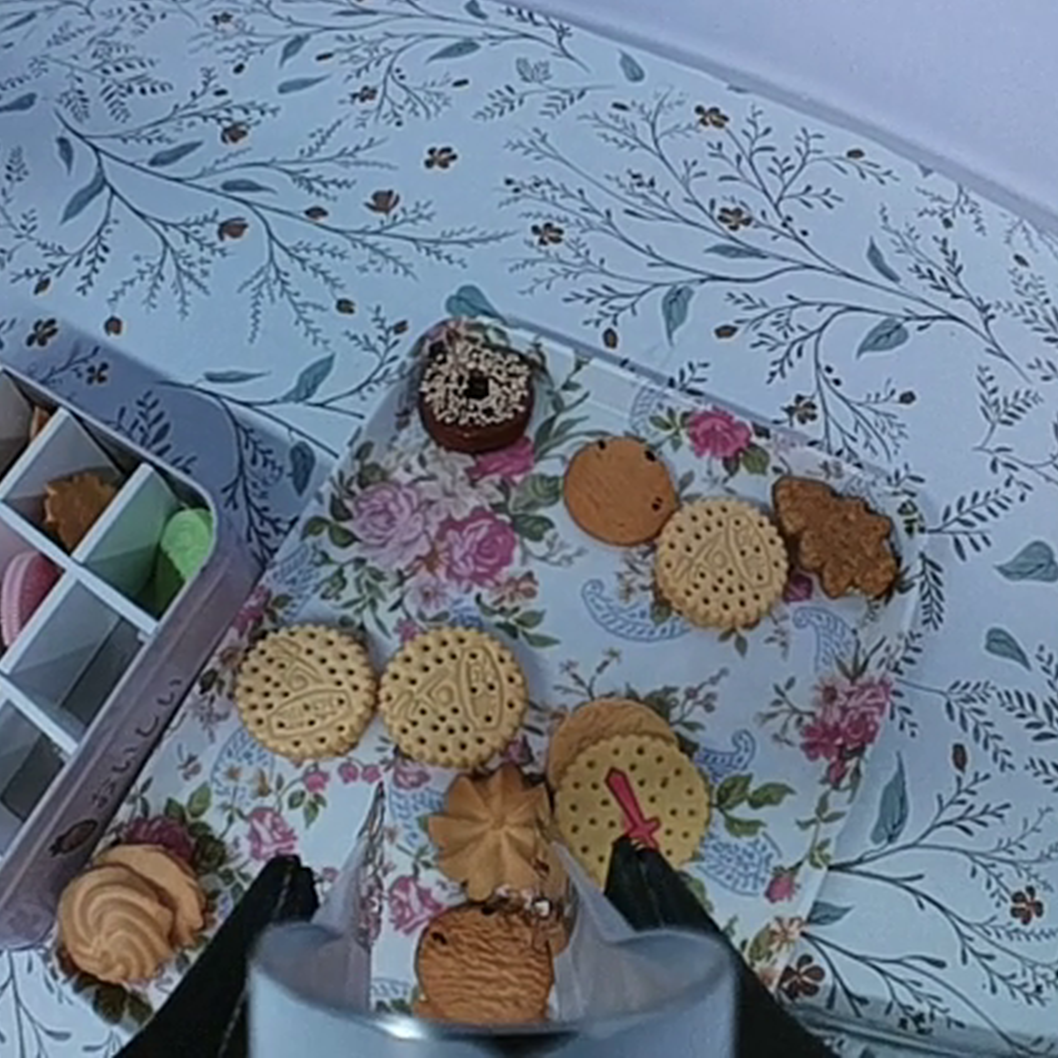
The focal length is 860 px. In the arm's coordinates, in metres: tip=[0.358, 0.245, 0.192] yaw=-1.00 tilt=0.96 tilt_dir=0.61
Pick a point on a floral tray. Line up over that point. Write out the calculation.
Floral tray: at (417, 537)
Going straight down, the gripper lands at: (497, 893)
Gap right in the picture ~ -0.024 m
Gap up in the picture ~ 0.127 m
Picture right, in the arm's axes = (cos(yaw), sin(yaw)) = (cos(-1.00), sin(-1.00)) = (0.540, -0.841)
Picture up, in the arm's axes = (-sin(yaw), cos(yaw)) = (0.841, 0.540)
Move = gap right * picture right + gap up * picture up = -0.024 * (0.540, -0.841) + 0.127 * (0.841, 0.540) = (0.094, 0.089) m
New position = tip + move = (0.358, 0.245) + (0.094, 0.089) = (0.452, 0.334) m
Length of the move = sqrt(0.094**2 + 0.089**2) = 0.129 m
Already lined up (within 0.02 m)? 0.129 >= 0.02, so no
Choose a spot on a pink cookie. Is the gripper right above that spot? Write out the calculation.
Pink cookie: at (28, 575)
Going straight down, the gripper lands at: (497, 893)
Gap right in the picture ~ -0.154 m
Gap up in the picture ~ 0.097 m
Picture right, in the arm's axes = (cos(yaw), sin(yaw)) = (cos(-1.00), sin(-1.00)) = (0.540, -0.841)
Picture up, in the arm's axes = (-sin(yaw), cos(yaw)) = (0.841, 0.540)
Move = gap right * picture right + gap up * picture up = -0.154 * (0.540, -0.841) + 0.097 * (0.841, 0.540) = (-0.002, 0.182) m
New position = tip + move = (0.358, 0.245) + (-0.002, 0.182) = (0.356, 0.427) m
Length of the move = sqrt((-0.002)**2 + 0.182**2) = 0.182 m
Lined up (within 0.02 m)? 0.182 >= 0.02, so no
